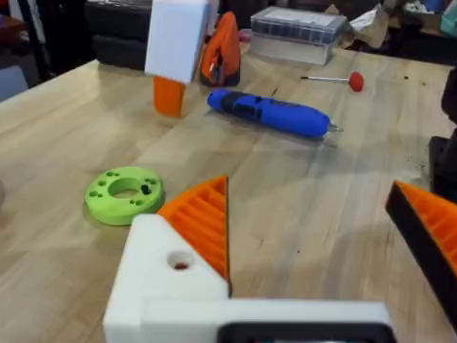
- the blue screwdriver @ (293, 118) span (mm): 227
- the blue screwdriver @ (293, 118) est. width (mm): 43
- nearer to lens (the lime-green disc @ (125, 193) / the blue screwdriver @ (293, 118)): lime-green disc
